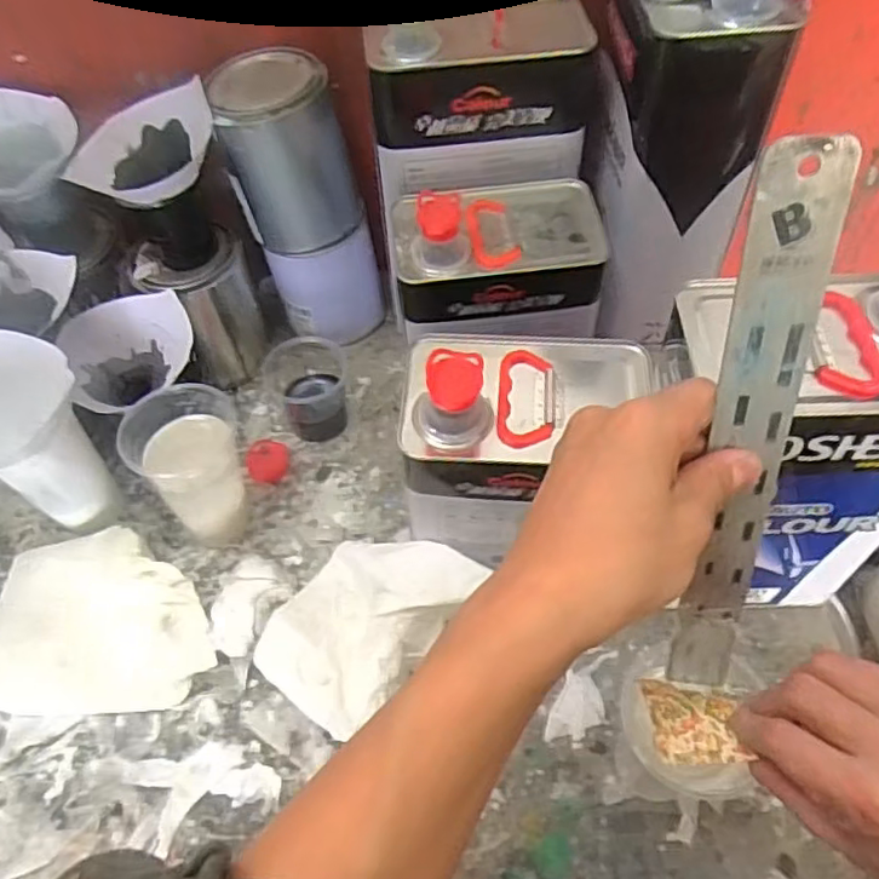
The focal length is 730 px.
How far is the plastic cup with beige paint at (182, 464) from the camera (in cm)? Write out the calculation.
Edges: (200, 383), (200, 542)
Actual span ~ 13.0 cm
Apparent span = 542 - 383 = 159 px
Depth = focal length * actual span / apparent span = 730 * 13.0 / 159 = 59.7 cm
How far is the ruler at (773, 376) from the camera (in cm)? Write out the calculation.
Edges: (815, 136), (679, 682)
Actual span ~ 24.6 cm
Apparent span = sqrt((815 - 679)**2 + (682 - 136)**2) = 563 px
Depth = focal length * actual span / apparent span = 730 * 24.6 / 563 = 31.9 cm
